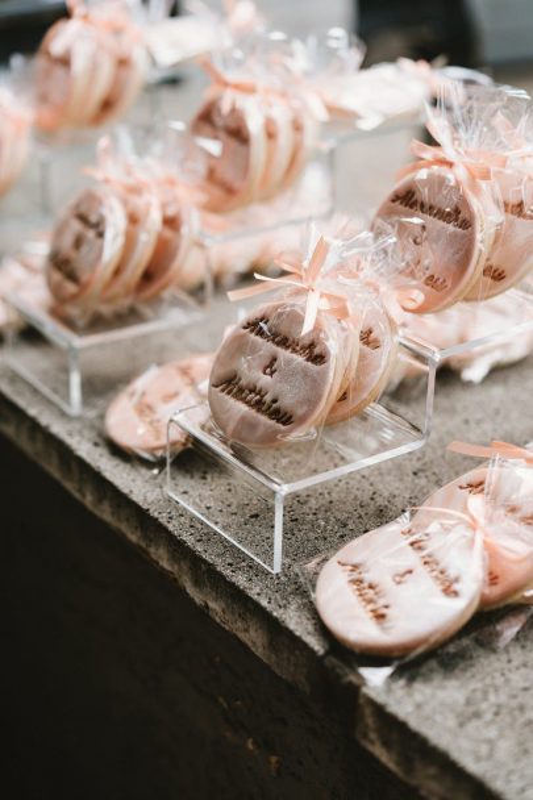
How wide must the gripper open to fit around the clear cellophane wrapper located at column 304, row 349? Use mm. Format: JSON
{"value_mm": 81}
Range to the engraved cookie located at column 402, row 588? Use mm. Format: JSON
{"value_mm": 741}
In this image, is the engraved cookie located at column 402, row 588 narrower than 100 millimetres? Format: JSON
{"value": true}
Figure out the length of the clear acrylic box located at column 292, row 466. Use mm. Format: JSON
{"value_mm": 128}
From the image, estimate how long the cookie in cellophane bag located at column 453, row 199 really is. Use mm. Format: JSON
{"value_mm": 109}
